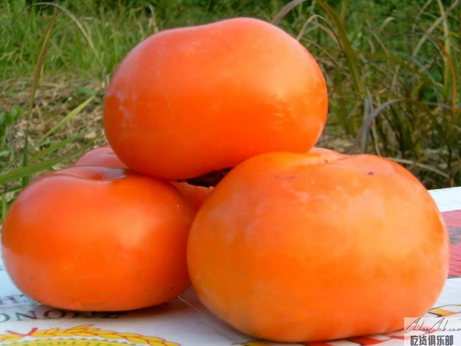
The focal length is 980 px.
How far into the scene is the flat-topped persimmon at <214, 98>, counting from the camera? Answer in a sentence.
The flat-topped persimmon at <214, 98> has a depth from the camera of 355 mm.
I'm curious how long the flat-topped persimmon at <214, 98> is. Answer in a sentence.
In the real world, the longest dimension of the flat-topped persimmon at <214, 98> is about 83 mm.
